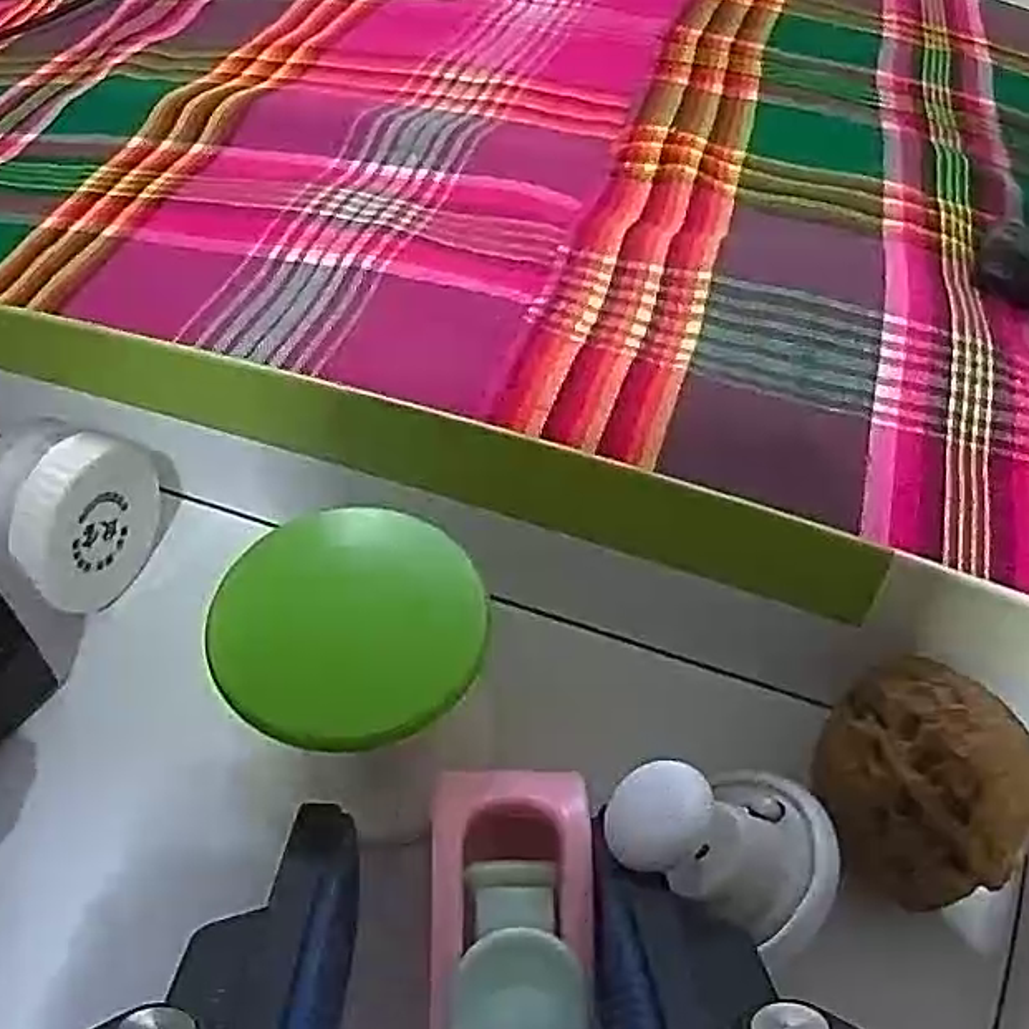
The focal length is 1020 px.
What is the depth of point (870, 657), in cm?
12.6
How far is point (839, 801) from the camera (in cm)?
11.3
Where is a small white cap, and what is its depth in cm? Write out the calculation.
Position in the image: (83, 521)
Endpoints: (43, 598), (122, 441)
Span in pixels = √((122 - 43)² + (598 - 441)²) = 176 px
Actual span ≈ 2.6 cm
Distance from the camera = focal length × actual span / span in pixels = 1020 × 2.6 / 176 = 15.1 cm
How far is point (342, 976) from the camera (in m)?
0.098
